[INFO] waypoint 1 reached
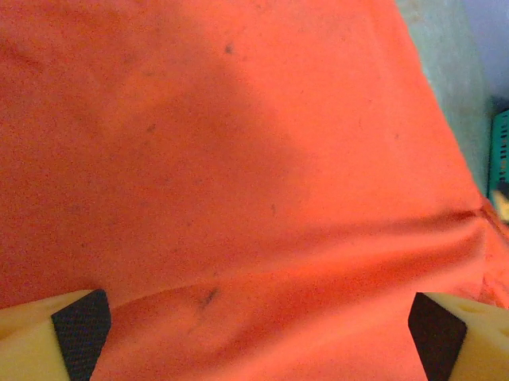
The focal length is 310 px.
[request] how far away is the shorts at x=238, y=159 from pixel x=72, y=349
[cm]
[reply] They're about 8.6 centimetres apart.
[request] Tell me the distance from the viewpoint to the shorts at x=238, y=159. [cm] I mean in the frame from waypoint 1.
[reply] The depth is 13.3 centimetres.
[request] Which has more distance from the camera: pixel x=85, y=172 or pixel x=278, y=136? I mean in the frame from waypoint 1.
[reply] It's pixel x=278, y=136.
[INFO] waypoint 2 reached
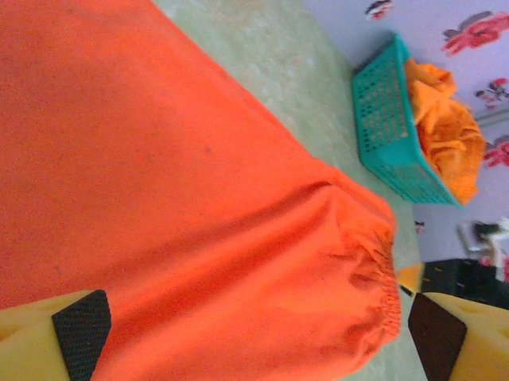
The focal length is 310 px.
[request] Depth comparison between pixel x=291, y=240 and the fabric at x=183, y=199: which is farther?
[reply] Pixel x=291, y=240 is further away.
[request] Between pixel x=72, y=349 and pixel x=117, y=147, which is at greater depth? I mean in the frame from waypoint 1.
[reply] Pixel x=117, y=147 is more distant.
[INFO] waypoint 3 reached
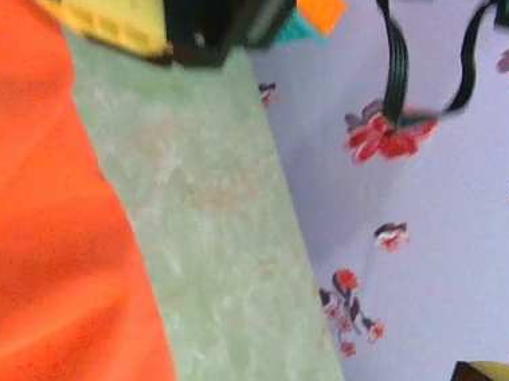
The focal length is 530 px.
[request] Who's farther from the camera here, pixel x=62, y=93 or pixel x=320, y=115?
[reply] It's pixel x=320, y=115.
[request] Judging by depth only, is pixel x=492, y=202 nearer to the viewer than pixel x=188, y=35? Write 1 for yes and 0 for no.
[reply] 0
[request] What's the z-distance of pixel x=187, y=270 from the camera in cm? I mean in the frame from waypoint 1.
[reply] Roughly 11.4 centimetres from the viewpoint.
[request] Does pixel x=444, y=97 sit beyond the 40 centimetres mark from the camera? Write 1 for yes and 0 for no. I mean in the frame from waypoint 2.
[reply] 1
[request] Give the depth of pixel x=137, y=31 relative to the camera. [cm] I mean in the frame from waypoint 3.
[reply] It's about 20.2 centimetres away.
